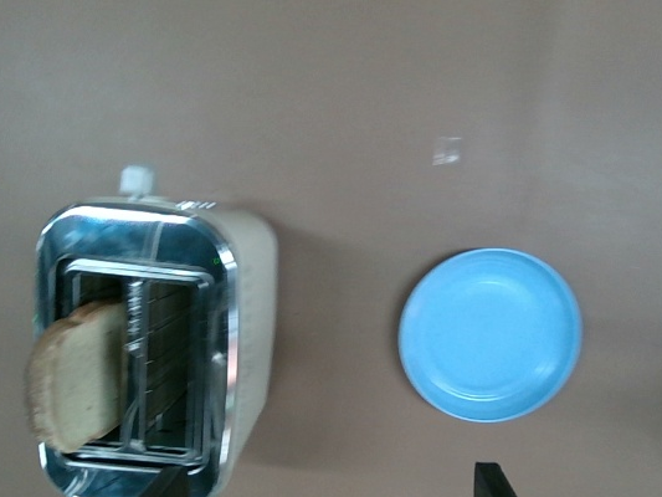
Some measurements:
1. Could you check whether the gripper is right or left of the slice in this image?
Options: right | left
right
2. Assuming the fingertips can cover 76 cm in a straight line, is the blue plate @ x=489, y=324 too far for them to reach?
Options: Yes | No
No
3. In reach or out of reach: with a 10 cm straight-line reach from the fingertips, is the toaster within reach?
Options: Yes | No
No
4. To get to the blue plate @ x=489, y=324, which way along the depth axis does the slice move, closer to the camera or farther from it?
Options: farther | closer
farther
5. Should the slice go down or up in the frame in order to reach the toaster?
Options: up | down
up
